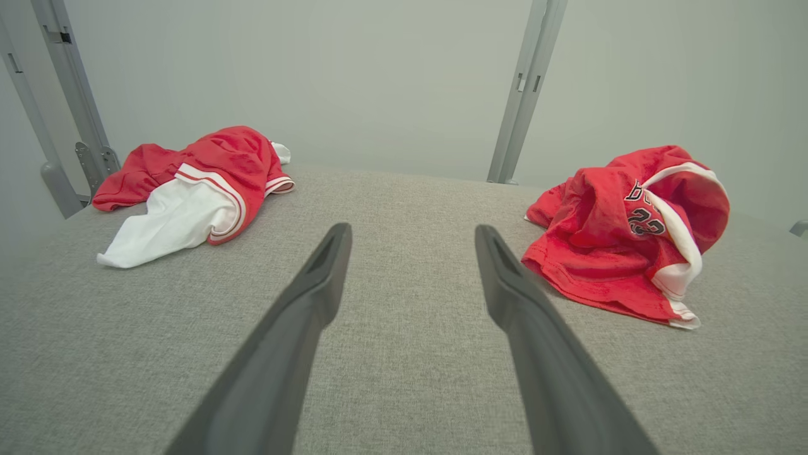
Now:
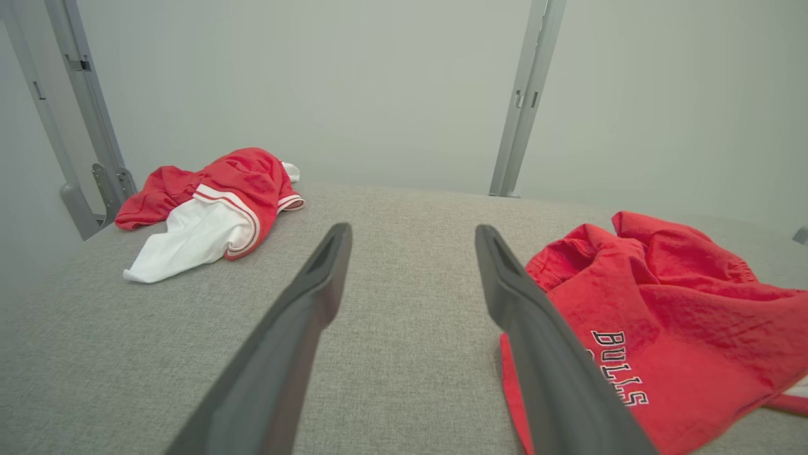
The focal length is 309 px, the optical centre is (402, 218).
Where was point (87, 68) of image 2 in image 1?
[67, 40]
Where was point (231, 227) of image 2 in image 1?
[214, 209]
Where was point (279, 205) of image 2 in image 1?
[267, 187]
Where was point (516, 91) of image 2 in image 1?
[518, 74]
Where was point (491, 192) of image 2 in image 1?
[489, 178]
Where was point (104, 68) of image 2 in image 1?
[88, 44]
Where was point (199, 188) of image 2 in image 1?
[182, 168]
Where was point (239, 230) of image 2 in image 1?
[223, 213]
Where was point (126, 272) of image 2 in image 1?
[100, 256]
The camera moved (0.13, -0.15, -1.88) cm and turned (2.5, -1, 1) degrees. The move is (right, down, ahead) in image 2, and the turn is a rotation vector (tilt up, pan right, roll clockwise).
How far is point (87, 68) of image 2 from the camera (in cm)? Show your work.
Same point in image 1: (67, 40)
Lens distortion: too large to triangulate
Estimated depth: about 65.1 cm
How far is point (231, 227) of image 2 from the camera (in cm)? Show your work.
Same point in image 1: (214, 209)
Lens distortion: small
Corrected for the turn = (214, 209) rotated by (-2.5, 1, -1) degrees = (221, 226)
Disparity in x = 221 - 231 = -10 px
Pixels from centre = 221 - 402 = -181 px
Depth = (focal length * move right - pixels from centre * move ahead) / disparity = (309 * 0.13 - (-181) * (-1.88)) / (-10) = (40.17 - 340.28) / (-10) = -300.11 / (-10) = 30.0 cm
